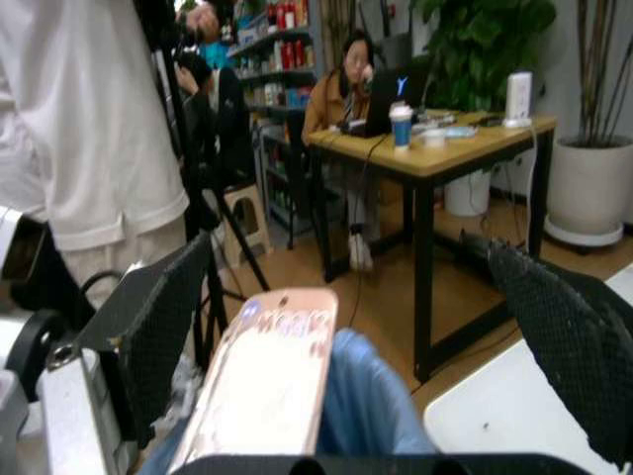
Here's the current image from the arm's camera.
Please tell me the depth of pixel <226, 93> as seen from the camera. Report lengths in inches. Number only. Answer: 86.6
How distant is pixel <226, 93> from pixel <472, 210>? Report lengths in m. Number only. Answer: 1.949
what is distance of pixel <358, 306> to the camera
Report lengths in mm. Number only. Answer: 1867
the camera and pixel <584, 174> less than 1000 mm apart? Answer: no
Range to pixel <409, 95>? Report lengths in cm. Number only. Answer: 158.5
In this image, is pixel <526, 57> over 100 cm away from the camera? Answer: yes
